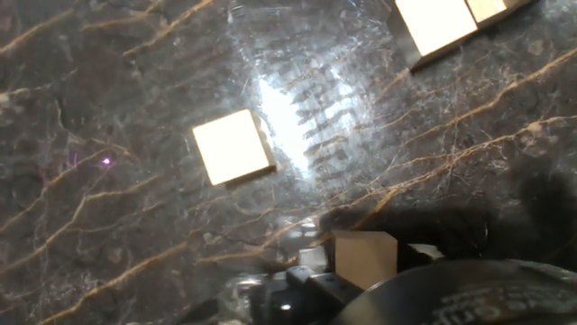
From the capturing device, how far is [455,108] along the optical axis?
0.22 meters

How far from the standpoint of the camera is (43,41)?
234 mm

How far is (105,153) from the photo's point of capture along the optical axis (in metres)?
0.23

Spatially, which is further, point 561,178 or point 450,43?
point 561,178

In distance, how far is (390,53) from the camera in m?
0.23

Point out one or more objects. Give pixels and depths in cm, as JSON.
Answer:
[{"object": "small tan cube", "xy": [366, 257], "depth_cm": 18.5}]

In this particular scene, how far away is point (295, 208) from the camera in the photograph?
0.23m

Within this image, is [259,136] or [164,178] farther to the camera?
[164,178]

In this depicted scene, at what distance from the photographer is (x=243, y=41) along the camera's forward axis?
22.9 centimetres

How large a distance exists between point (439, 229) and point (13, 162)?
243mm

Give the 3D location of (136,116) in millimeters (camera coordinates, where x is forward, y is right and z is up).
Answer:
(231, -89, 27)

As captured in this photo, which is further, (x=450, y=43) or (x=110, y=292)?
(x=110, y=292)

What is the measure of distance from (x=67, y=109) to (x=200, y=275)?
121 millimetres

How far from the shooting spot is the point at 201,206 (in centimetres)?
22.9

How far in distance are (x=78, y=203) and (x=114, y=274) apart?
4.5 centimetres

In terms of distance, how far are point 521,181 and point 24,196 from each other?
0.907 feet

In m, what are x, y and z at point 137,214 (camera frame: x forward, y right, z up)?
(0.230, -0.088, -0.028)

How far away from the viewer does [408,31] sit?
0.20 m
